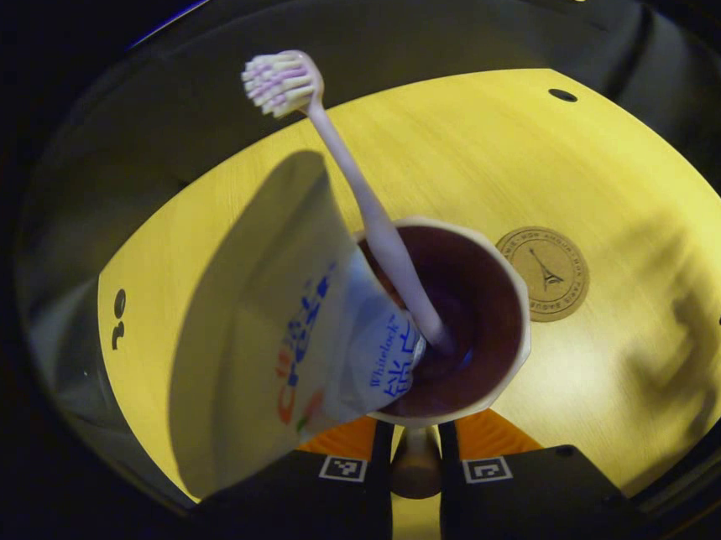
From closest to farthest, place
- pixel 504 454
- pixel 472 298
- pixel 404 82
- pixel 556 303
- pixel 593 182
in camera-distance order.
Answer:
pixel 504 454 → pixel 472 298 → pixel 556 303 → pixel 593 182 → pixel 404 82

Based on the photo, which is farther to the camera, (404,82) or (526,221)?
(404,82)

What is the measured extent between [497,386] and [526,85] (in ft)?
1.703

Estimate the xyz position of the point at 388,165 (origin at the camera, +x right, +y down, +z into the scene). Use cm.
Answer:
(2.5, -12.7, 26.8)

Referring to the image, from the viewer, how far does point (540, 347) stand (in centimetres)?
16.5

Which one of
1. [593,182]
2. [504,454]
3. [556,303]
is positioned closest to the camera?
[504,454]

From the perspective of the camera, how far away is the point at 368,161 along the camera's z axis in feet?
0.908

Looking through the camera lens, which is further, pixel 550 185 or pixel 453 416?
pixel 550 185

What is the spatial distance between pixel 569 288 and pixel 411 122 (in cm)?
28.5

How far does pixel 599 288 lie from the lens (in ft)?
0.540

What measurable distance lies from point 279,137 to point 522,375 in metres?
0.432

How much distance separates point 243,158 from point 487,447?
43.2 cm

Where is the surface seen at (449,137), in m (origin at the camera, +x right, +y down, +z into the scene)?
(0.095, -0.178, 0.266)

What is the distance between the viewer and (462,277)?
4.10 inches

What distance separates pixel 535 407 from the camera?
148 millimetres

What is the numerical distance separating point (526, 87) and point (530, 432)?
54.2cm

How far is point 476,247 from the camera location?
0.277ft

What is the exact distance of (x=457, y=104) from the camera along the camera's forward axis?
11.41 inches

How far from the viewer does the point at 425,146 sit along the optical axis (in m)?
0.267

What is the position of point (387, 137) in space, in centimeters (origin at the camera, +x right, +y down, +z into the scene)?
(2.4, -18.2, 28.7)

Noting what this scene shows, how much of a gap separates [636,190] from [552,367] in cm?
27.6

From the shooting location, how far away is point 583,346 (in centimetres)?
15.3

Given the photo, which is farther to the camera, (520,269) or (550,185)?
(550,185)
